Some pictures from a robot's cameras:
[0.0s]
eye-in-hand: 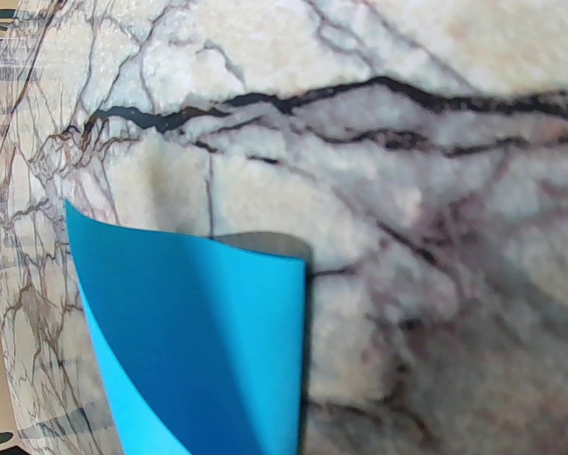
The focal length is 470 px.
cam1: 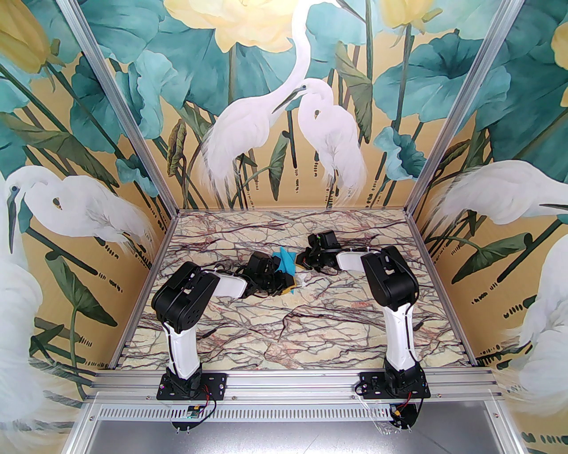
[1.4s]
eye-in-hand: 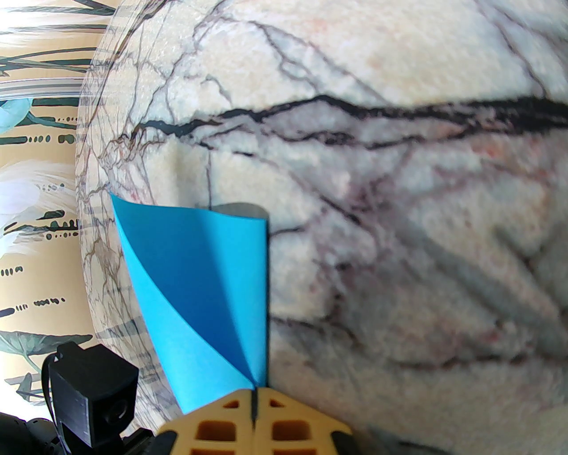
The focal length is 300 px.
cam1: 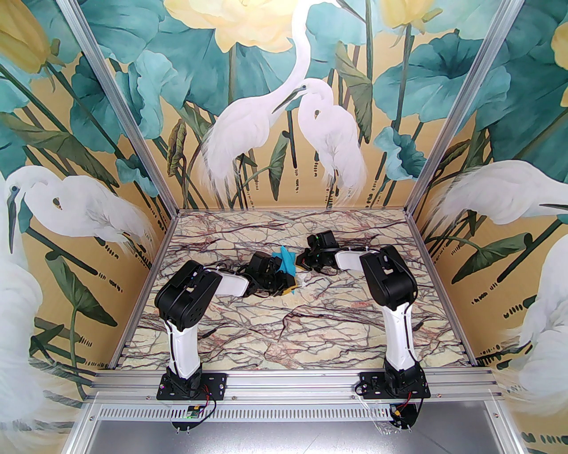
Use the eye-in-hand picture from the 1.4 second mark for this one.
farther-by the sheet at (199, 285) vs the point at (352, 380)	29 mm
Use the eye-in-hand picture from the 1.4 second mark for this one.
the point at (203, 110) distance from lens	107 mm
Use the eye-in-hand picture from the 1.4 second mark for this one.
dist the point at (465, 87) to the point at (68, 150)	694 mm
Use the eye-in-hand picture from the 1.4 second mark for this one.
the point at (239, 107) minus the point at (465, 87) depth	51 mm
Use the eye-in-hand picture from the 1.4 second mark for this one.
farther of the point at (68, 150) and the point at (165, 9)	the point at (68, 150)
